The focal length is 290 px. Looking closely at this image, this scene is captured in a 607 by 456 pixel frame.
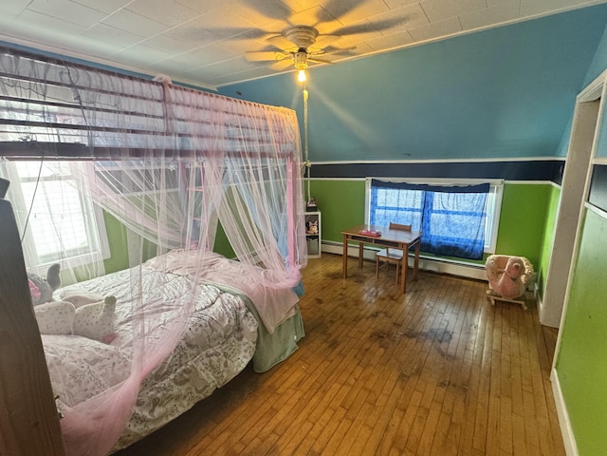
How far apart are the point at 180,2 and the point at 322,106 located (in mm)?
2312

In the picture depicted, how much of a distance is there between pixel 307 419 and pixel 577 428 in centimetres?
158

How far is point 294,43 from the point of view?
220 cm

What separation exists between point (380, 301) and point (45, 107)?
3436mm

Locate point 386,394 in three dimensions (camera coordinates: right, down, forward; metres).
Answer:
(0.63, 1.25, 2.18)

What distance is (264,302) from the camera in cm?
239

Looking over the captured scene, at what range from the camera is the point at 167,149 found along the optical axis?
1.60 meters

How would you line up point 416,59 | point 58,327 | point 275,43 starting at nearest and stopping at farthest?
point 58,327 < point 275,43 < point 416,59

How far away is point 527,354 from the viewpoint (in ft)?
8.54

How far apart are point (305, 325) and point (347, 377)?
83cm

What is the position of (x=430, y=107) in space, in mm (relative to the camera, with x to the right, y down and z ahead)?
(1445, -1369, 3305)

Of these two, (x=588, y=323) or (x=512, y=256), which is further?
(x=512, y=256)

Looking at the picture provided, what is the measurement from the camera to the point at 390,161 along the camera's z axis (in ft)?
15.0

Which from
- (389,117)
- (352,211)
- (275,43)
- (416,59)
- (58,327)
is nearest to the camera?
(58,327)

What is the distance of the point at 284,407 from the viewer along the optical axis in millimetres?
2094

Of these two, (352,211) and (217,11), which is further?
(352,211)

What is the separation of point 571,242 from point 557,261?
23 cm

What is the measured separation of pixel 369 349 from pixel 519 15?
2.87 meters

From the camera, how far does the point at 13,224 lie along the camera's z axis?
0.63 meters

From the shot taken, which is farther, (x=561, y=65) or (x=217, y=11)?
(x=561, y=65)

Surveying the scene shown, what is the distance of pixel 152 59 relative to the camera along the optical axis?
8.70ft

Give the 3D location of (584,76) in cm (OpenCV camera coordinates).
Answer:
(243, -131, 251)

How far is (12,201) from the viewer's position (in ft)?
3.74
